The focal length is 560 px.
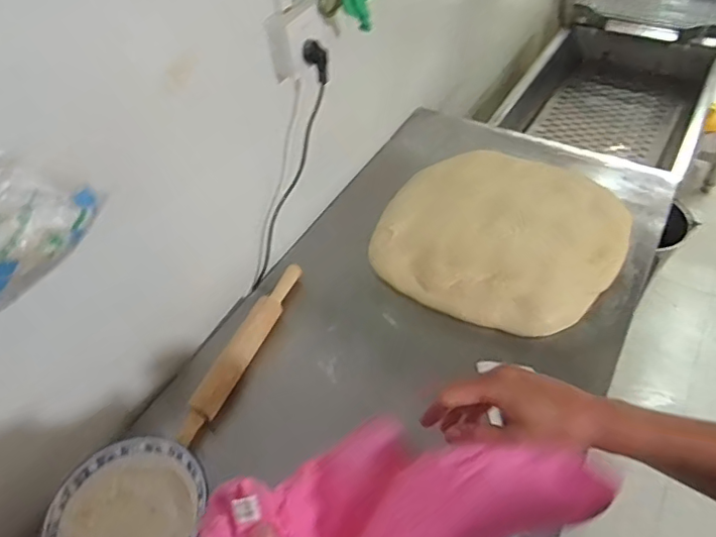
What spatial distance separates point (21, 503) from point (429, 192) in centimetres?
75.6

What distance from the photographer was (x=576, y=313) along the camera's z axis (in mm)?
911

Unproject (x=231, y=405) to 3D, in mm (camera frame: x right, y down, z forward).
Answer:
(-193, 208, 857)

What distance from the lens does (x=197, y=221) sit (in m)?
0.861

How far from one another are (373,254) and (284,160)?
0.232 meters

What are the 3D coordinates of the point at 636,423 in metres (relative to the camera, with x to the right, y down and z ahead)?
(0.217, 0.121, 0.439)

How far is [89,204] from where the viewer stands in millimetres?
494

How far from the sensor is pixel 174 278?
33.35 inches

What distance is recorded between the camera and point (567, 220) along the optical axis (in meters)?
1.008

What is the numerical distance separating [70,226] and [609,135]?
60.46 inches

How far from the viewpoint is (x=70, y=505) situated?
69.0 centimetres

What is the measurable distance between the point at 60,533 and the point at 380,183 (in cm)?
95.1

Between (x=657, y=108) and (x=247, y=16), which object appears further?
(x=657, y=108)

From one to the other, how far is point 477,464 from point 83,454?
60.6 centimetres

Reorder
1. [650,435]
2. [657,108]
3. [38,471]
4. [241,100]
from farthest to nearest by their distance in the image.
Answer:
[657,108], [241,100], [38,471], [650,435]

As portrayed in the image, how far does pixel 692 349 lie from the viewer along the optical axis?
1829 millimetres

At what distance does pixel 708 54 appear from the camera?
1.737 metres

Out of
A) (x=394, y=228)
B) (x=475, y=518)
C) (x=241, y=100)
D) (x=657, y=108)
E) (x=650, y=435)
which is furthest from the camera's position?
(x=657, y=108)

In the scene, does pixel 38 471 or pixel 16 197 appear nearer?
pixel 16 197

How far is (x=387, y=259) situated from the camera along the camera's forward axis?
100.2 centimetres

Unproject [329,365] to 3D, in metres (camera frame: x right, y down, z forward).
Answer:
(-0.045, 0.151, 0.876)

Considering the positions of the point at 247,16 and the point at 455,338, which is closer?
the point at 247,16

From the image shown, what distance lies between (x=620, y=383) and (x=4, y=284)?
1.765 meters
